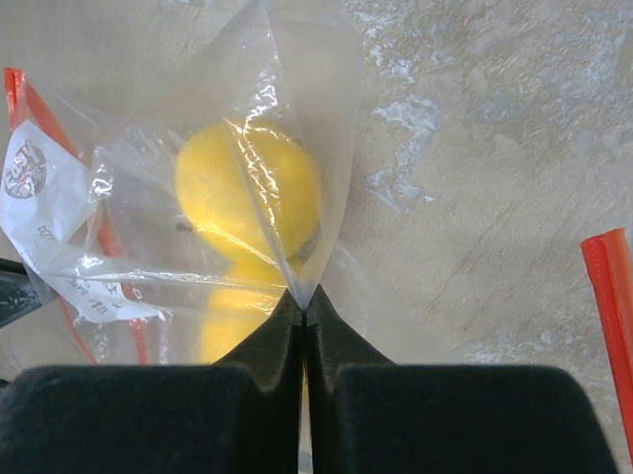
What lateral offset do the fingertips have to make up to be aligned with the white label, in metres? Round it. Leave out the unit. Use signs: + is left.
0.12

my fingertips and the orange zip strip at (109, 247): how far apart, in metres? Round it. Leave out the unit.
0.12

